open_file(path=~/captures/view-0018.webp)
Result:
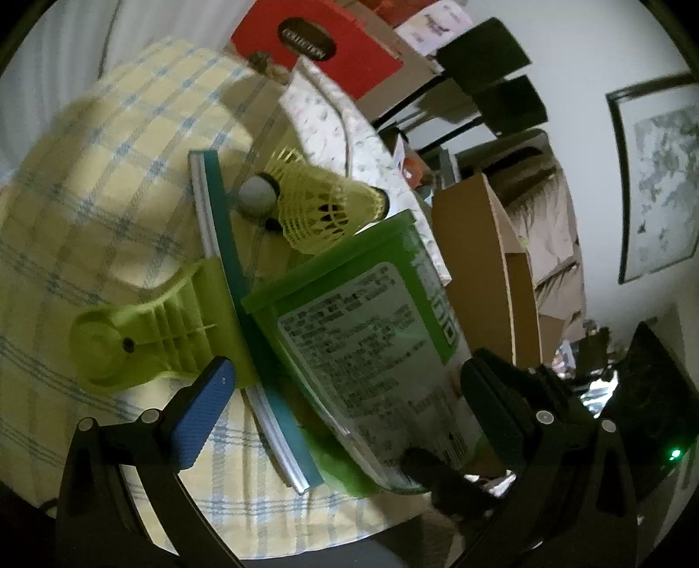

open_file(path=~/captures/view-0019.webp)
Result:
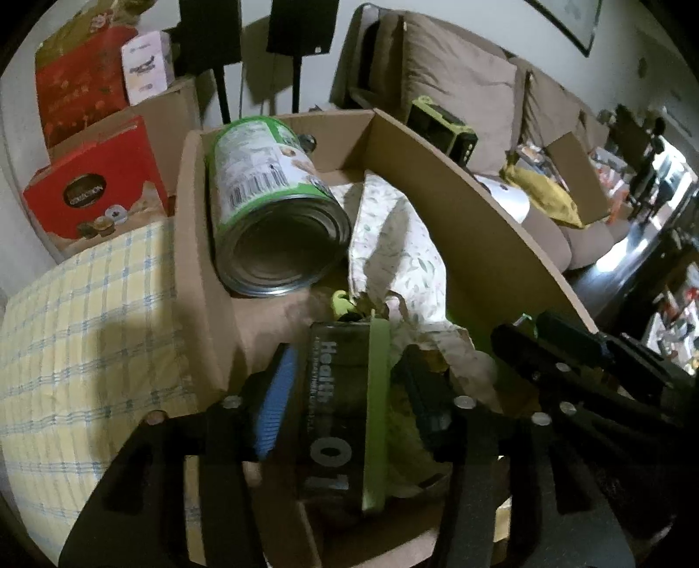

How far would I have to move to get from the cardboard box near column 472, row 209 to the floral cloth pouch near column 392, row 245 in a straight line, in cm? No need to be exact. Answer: 8 centimetres
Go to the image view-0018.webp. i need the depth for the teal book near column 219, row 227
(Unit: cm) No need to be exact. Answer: 14 centimetres
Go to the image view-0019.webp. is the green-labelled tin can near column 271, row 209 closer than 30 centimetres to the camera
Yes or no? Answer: yes
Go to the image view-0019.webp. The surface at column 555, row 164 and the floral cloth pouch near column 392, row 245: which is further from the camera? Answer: the surface at column 555, row 164
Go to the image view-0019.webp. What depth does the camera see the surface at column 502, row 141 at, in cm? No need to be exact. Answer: 76 centimetres
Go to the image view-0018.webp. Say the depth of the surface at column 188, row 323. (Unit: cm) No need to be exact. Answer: 12 centimetres
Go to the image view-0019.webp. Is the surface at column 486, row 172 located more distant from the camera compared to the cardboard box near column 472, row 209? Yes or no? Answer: yes
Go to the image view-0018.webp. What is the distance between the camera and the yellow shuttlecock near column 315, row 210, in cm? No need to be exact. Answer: 15 centimetres
